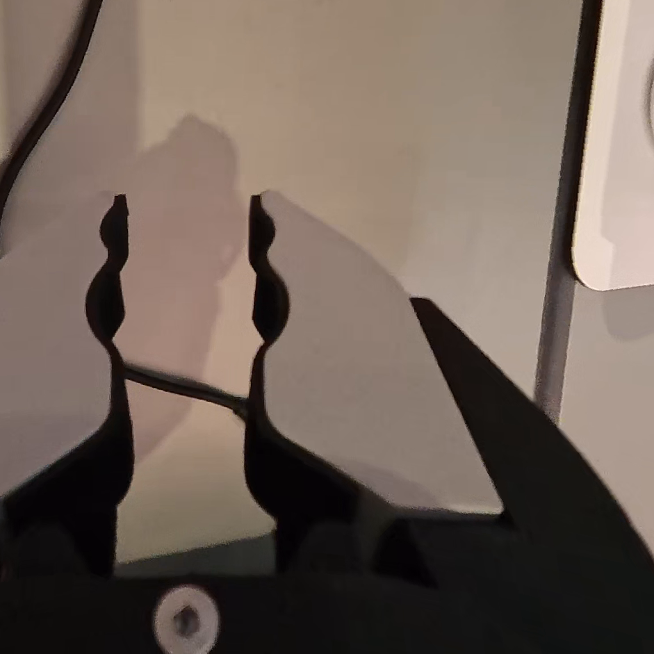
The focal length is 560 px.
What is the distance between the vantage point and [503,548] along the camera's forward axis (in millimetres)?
71

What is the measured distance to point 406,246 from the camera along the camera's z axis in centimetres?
29.2

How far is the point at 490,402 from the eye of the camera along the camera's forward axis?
8.6cm

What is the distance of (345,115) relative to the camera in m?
0.25

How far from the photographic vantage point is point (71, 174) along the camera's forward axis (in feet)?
0.63

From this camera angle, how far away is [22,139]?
7.00 inches

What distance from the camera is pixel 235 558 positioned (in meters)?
0.29

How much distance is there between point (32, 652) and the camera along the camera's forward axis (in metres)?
0.05
